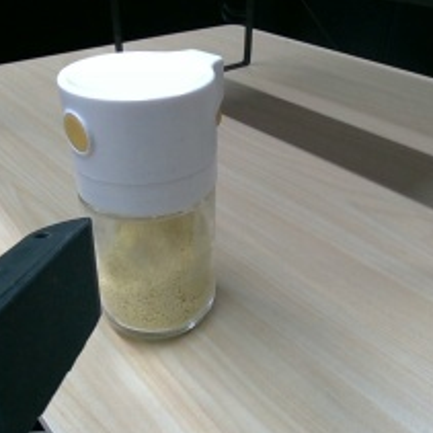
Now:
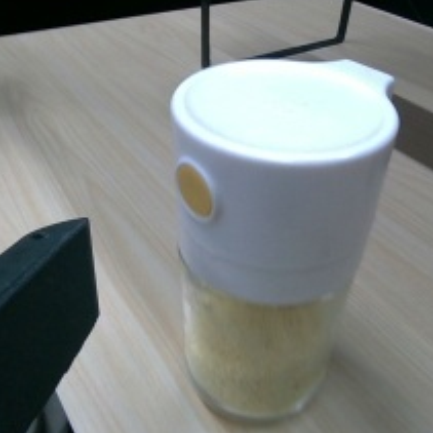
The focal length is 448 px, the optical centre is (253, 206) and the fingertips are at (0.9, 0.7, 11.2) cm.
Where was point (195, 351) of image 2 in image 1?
[103, 281]
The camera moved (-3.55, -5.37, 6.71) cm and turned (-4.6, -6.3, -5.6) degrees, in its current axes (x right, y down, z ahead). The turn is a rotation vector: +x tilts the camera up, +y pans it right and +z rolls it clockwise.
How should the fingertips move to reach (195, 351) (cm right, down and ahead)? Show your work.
Same point in image 1: (103, 281)
Lens distortion: small
Without the rotation = (103, 281) rotated by (4.6, 6.3, 5.6) degrees = (152, 231)
Parallax in y = 231 − 351 = -120 px
Pixels from centre = 231 − 206 = 25 px
Depth = (focal length × move down − pixels from centre × move ahead) / parallax = (448 × (-5.37) − 25 × 6.71) / (-120) = (-2405.76 − 167.75) / (-120) = -2573.51 / (-120) = 21.4 cm
Right of the camera = (x − centre x) × depth / focal length = (195 − 253) × 21.4 / 448 = -2.8 cm
Down from the camera = (y − centre y) × depth / focal length = (351 − 206) × 21.4 / 448 = 6.9 cm
From the fingertips = (right, down, depth) − fingertips = (-2.8, 6.9, 21.4) − (0.9, 0.7, 11.2) = (-3.7, 6.2, 10.2) cm
Between the fingers? no
